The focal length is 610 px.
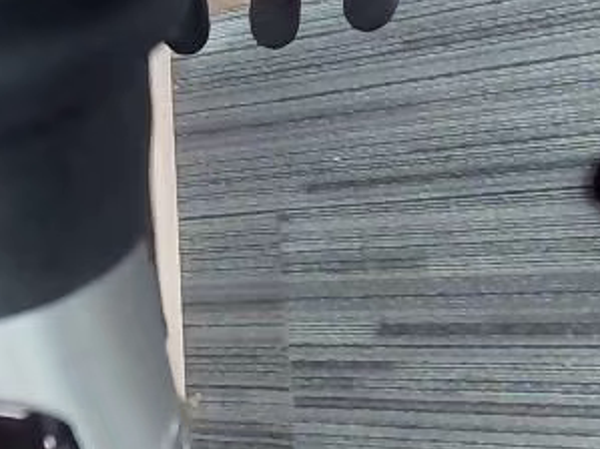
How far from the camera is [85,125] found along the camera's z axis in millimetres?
45

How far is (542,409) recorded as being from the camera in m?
0.58

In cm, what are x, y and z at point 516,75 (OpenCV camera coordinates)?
(19.5, -13.8, 57.9)

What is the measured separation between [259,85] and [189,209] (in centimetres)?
15.6

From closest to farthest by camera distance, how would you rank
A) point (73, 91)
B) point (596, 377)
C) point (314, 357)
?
point (73, 91)
point (596, 377)
point (314, 357)

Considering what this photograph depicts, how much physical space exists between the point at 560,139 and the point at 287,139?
0.25m

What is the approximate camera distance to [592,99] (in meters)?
0.57

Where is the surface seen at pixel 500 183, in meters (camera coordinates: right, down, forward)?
(0.180, -0.039, 0.584)

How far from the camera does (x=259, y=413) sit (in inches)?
25.24

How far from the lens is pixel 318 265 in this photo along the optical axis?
624 millimetres

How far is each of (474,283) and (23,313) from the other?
1.880 feet

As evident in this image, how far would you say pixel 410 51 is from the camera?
0.60 meters

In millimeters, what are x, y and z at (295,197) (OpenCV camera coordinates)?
(-5, -29, 628)

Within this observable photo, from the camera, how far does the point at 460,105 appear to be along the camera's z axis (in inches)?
23.25

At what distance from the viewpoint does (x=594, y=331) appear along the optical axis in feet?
1.87

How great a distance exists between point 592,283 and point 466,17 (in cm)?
26.3

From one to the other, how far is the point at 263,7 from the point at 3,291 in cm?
14.5

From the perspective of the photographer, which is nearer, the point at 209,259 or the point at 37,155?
the point at 37,155

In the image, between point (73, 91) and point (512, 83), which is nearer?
point (73, 91)

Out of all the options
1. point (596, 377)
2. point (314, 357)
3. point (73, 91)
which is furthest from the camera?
point (314, 357)

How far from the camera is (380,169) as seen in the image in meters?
0.61

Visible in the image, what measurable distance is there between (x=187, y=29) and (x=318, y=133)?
476mm
